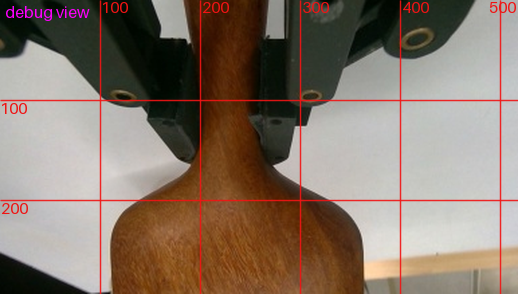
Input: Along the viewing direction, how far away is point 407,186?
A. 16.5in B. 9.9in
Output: B
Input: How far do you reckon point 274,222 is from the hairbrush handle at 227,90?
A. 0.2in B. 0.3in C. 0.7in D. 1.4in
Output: D
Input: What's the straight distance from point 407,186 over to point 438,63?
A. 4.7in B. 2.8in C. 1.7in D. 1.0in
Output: A
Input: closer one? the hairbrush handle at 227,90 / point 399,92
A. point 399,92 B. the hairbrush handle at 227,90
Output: B
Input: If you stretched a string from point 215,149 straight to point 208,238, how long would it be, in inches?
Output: 0.9in
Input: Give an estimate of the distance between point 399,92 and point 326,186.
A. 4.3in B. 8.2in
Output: A
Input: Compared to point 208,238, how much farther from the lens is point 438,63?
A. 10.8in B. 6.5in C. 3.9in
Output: C
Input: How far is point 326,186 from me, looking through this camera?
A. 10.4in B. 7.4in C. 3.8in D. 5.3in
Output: A
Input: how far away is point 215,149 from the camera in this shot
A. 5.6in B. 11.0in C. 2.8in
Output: C
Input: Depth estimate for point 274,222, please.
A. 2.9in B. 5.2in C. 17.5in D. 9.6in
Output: A
